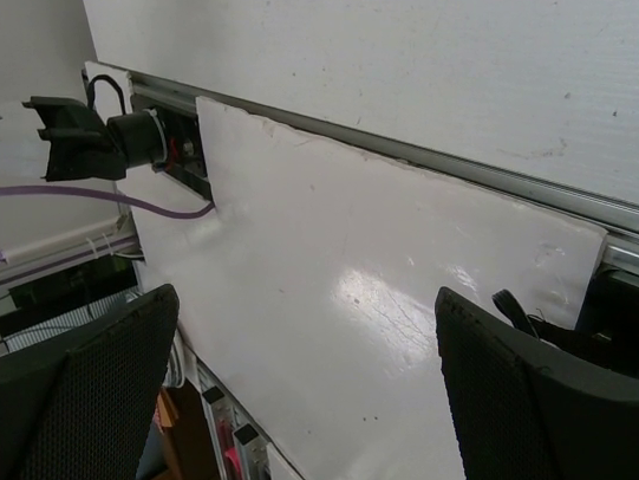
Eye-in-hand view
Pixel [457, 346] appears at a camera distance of 12.3 cm.
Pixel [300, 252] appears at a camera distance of 42.2 cm.
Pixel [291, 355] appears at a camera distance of 52.0 cm.
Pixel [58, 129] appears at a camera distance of 46.2 cm.
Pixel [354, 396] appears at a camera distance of 43.9 cm.
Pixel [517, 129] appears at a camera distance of 22.6 cm.
